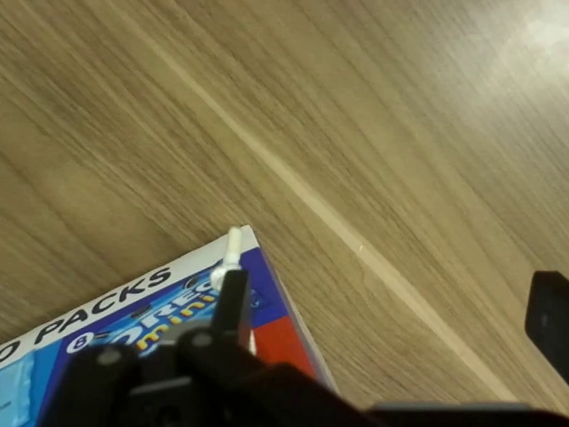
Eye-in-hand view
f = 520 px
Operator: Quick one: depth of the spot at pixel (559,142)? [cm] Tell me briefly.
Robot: It's 34.3cm away.
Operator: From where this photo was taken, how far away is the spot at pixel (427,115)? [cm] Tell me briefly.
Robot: Roughly 32.1cm.
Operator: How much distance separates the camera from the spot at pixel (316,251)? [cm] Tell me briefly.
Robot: It's 34.4cm away.
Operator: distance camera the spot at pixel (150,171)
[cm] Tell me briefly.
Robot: 30.6cm.
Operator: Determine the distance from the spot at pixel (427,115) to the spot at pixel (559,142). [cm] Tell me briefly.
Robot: They're about 9.8cm apart.
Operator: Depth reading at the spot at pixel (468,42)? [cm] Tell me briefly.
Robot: Close to 30.8cm.
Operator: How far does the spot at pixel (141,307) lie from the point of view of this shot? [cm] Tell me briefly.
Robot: 28.6cm.
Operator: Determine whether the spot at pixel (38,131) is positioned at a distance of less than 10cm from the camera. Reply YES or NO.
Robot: NO
